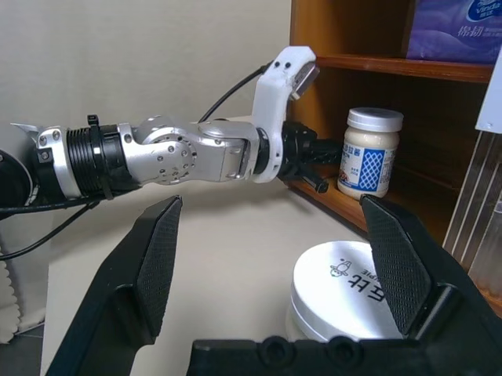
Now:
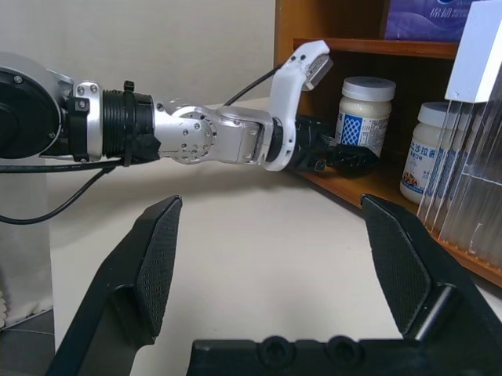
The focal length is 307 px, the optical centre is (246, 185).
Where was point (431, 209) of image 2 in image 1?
[456, 247]
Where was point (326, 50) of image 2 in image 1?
moved
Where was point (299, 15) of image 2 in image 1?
[315, 31]
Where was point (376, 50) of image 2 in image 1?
[396, 71]
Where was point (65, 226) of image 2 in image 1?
[65, 246]
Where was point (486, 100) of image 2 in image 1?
out of view
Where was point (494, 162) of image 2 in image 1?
out of view
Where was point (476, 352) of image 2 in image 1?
on the gripper
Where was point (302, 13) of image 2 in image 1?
[318, 29]
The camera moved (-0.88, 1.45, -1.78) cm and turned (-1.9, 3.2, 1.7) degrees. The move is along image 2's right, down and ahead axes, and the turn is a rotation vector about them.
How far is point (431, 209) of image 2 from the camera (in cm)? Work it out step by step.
Match in image 1: (456, 247)
Lens distortion: small
With the camera's turn undone = (456, 247) rotated by (1.9, -3.2, -1.7) degrees = (432, 229)
Parallax in y = 229 − 209 = 20 px
Pixels from centre = 229 − 185 = 44 px
Depth = (focal length × move down − pixels from centre × move ahead) / parallax = (307 × 1.45 − 44 × (-1.78)) / 20 = (445.15 − (-78.32)) / 20 = 523.47 / 20 = 26.2 cm
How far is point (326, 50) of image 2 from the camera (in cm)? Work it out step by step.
Match in image 1: it moved, so can't triangulate
Depth ≈ 29.2 cm
